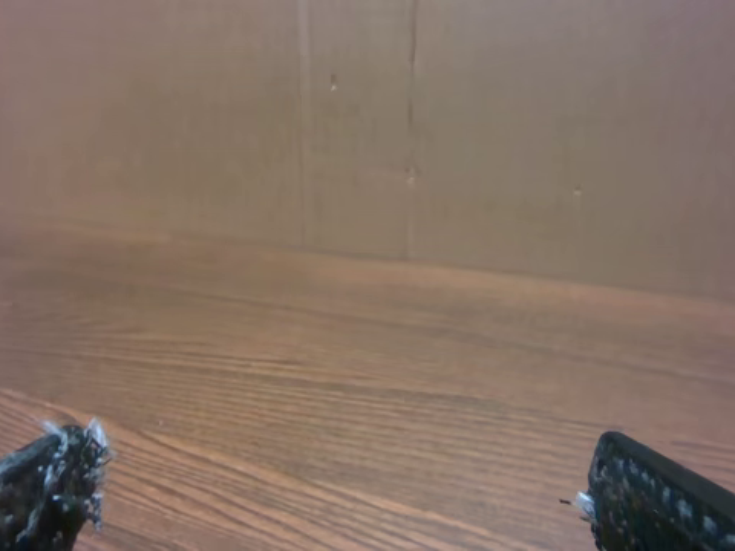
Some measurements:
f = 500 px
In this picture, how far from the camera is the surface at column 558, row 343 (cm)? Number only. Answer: 48
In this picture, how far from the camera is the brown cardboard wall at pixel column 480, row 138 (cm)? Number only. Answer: 58
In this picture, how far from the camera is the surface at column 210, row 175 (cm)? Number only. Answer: 71
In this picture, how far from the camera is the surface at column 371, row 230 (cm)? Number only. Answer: 67
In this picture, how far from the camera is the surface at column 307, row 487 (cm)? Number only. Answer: 32
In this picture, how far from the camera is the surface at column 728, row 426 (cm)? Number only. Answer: 37
